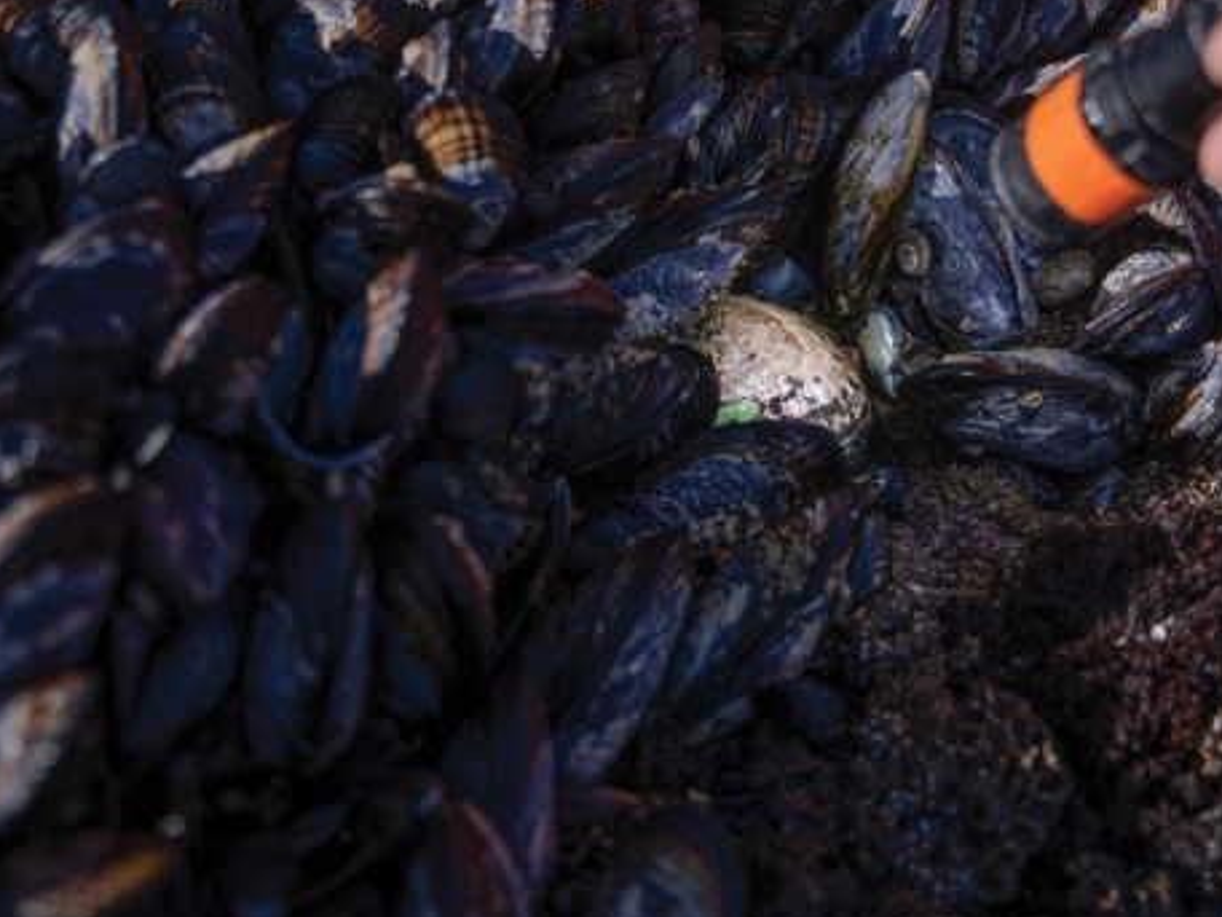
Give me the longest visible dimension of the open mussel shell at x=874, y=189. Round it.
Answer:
close to 0.06 metres
